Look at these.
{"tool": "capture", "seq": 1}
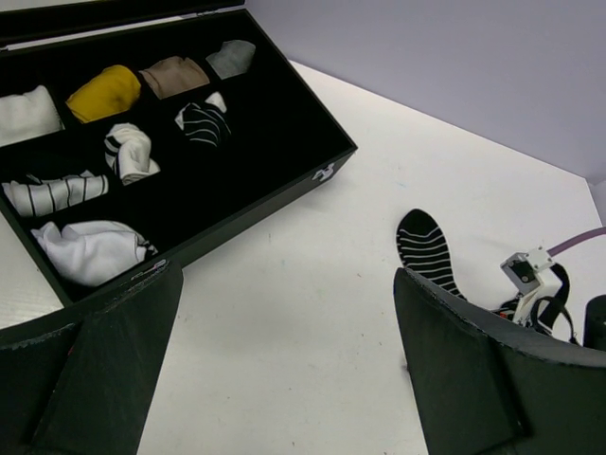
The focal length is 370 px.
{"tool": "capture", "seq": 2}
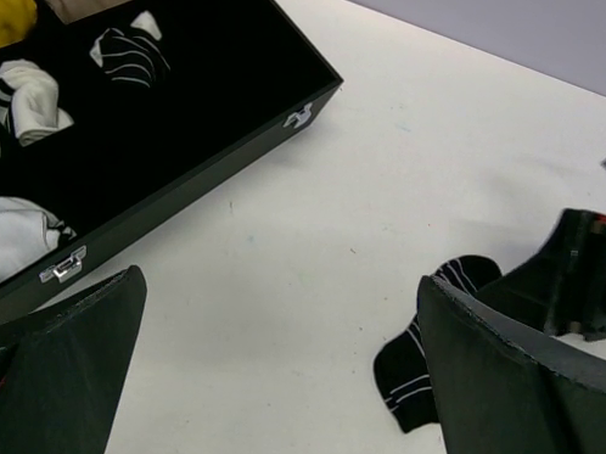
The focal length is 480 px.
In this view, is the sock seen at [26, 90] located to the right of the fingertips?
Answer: no
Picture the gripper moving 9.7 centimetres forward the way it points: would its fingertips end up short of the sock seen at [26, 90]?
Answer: yes
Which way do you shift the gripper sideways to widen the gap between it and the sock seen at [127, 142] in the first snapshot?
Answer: right
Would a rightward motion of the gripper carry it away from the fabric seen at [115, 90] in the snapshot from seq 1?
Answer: yes
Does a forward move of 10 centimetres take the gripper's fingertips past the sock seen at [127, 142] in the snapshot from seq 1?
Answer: no
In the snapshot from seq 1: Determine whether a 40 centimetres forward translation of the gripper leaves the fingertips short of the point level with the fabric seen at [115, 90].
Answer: no
